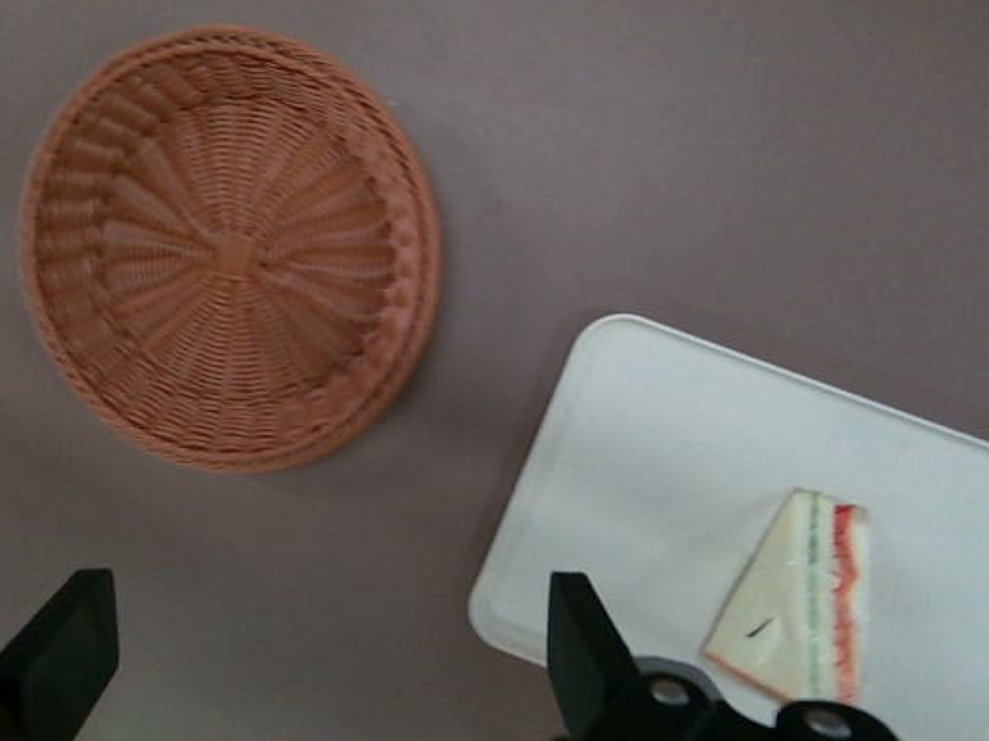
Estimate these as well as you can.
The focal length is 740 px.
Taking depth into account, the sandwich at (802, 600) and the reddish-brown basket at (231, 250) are 0.472 meters apart.
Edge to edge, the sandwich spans 0.086 meters.
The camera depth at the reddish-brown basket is 0.523 meters.
